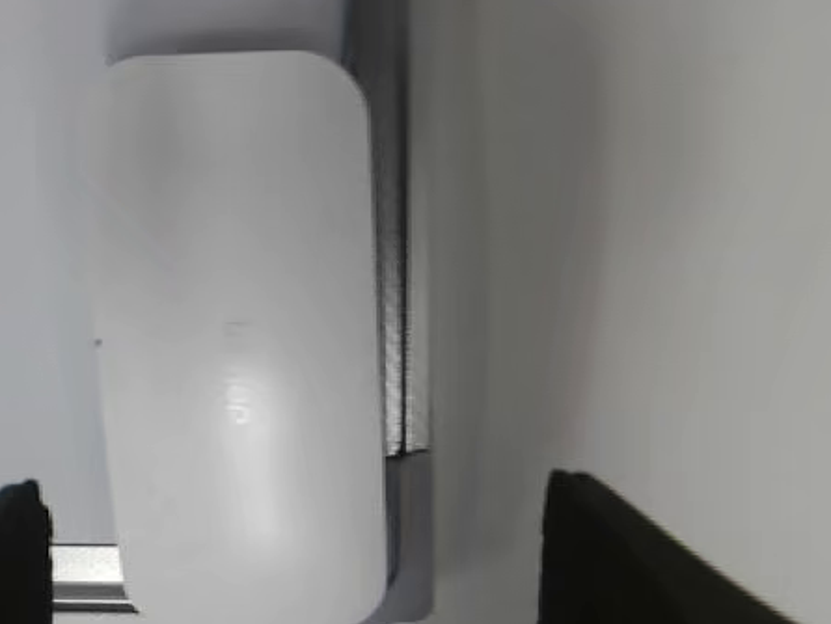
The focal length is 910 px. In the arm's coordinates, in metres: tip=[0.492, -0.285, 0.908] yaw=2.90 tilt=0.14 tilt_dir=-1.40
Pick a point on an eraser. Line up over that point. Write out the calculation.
Eraser: pixel (231, 336)
Spot straight below the gripper: (307, 341)
Gap right in the image ≈ -0.018 m
Gap up in the image ≈ 0.001 m
Image right, in the arm's axes = (cos(yaw), sin(yaw)) = (cos(2.90), sin(2.90)) = (-0.971, 0.239)
Image up, in the arm's axes = (-sin(yaw), cos(yaw)) = (-0.239, -0.971)
Move = gap right · image right + gap up · image up = -0.018 · (-0.971, 0.239) + 0.001 · (-0.239, -0.971) = (0.017, -0.005) m
Goal = tip + move = (0.492, -0.285) + (0.017, -0.005) = (0.509, -0.290) m
Length of the move = √(0.017² + (-0.005)²) = 0.018 m
Lined up to begin with (within 0.02 m)? 0.018 < 0.02, so yes
